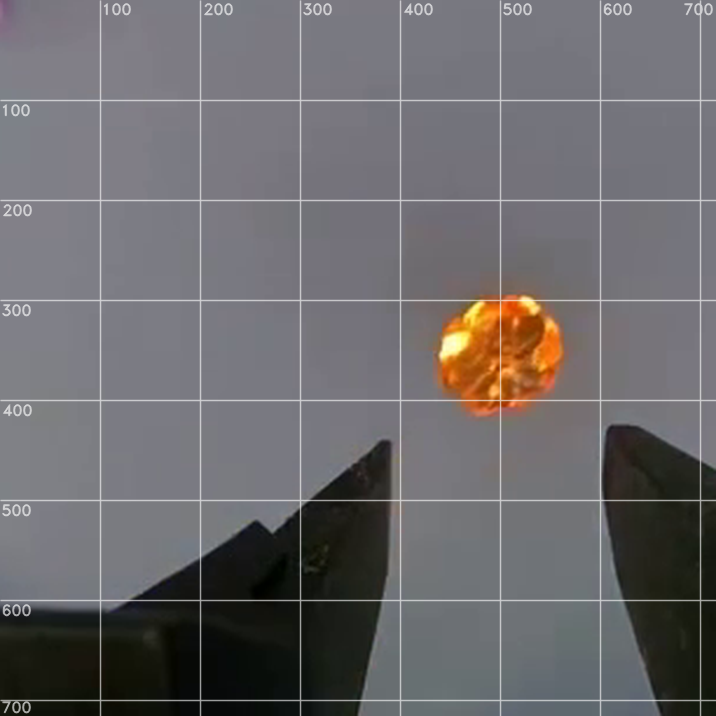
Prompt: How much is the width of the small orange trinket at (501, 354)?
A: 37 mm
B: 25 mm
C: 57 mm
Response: B

